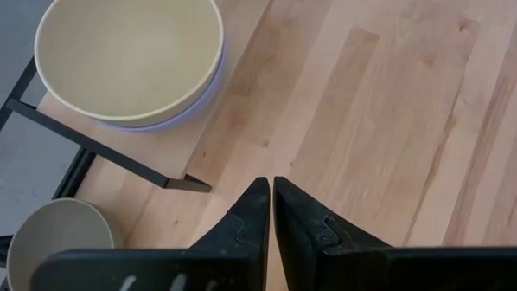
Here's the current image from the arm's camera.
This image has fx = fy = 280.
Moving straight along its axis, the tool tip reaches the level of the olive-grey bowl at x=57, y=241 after 23.8 centimetres.
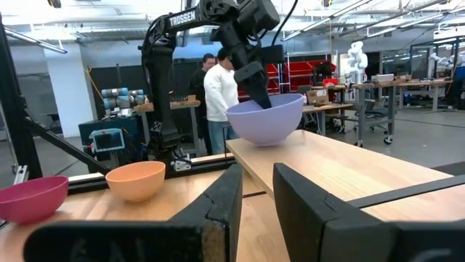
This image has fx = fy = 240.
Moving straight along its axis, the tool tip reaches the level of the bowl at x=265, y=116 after 27.0 centimetres.
